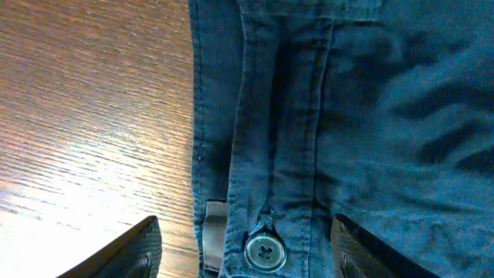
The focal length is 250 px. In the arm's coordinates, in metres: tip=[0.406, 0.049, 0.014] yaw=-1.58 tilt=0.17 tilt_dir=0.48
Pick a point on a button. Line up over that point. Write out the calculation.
Button: at (265, 253)
Where the gripper would land: (248, 210)
Gap right in the picture ≈ 0.008 m
Gap up in the picture ≈ -0.021 m
Picture right, in the arm's axes = (cos(yaw), sin(yaw)) = (cos(-1.58), sin(-1.58)) = (-0.009, -1.000)
Picture up, in the arm's axes = (-sin(yaw), cos(yaw)) = (1.000, -0.009)
Move = gap right × picture right + gap up × picture up = 0.008 × (-0.009, -1.000) + (-0.021) × (1.000, -0.009) = (-0.021, -0.008) m
New position = tip + move = (0.406, 0.049) + (-0.021, -0.008) = (0.385, 0.041) m
Length of the move = √((-0.021)² + (-0.008)²) = 0.022 m
Lined up before the move (within 0.02 m)? 0.022 ≥ 0.02, so no
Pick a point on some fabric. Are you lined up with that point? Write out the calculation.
Fabric: at (343, 84)
Where the gripper would land: (248, 210)
Gap right in the picture ≈ 0.036 m
Gap up in the picture ≈ 0.052 m
Picture right, in the arm's axes = (cos(yaw), sin(yaw)) = (cos(-1.58), sin(-1.58)) = (-0.009, -1.000)
Picture up, in the arm's axes = (-sin(yaw), cos(yaw)) = (1.000, -0.009)
Move = gap right × picture right + gap up × picture up = 0.036 × (-0.009, -1.000) + 0.052 × (1.000, -0.009) = (0.052, -0.036) m
New position = tip + move = (0.406, 0.049) + (0.052, -0.036) = (0.458, 0.013) m
Length of the move = √(0.052² + (-0.036)²) = 0.063 m
Lined up (within 0.02 m)? 0.063 ≥ 0.02, so no
